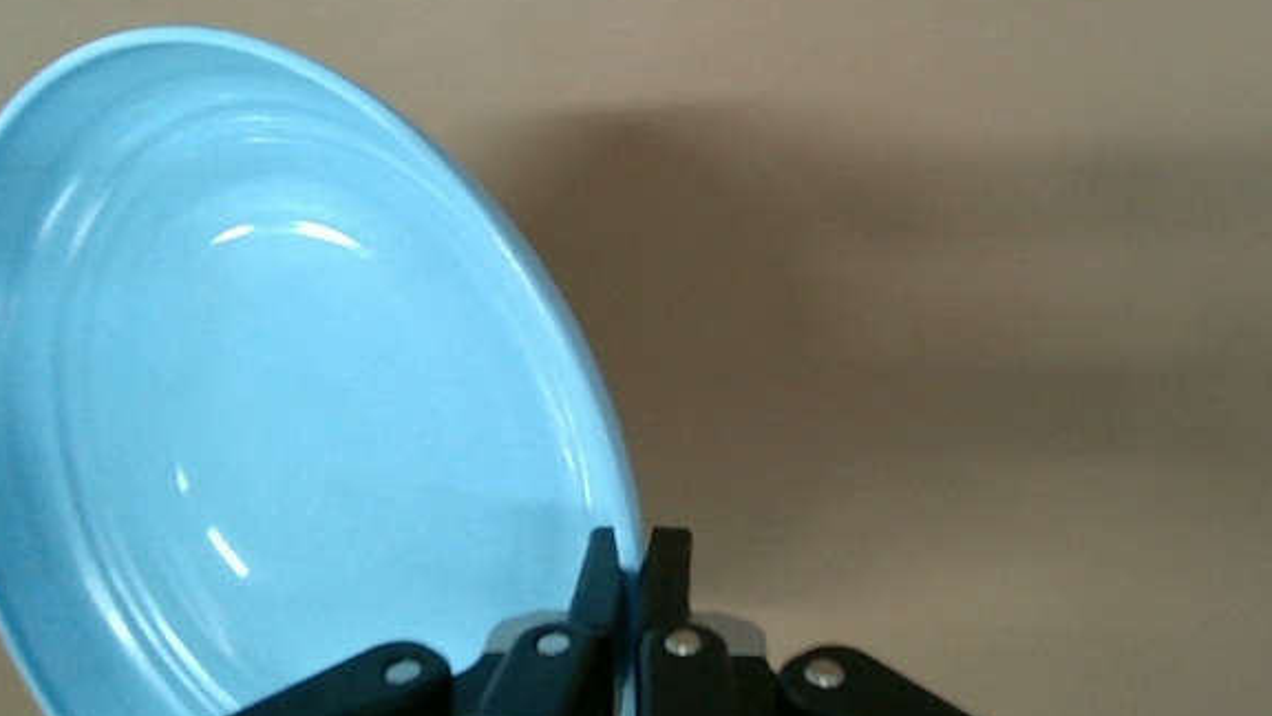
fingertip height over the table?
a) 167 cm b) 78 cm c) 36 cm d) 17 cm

d) 17 cm

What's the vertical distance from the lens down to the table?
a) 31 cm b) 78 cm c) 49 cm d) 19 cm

a) 31 cm

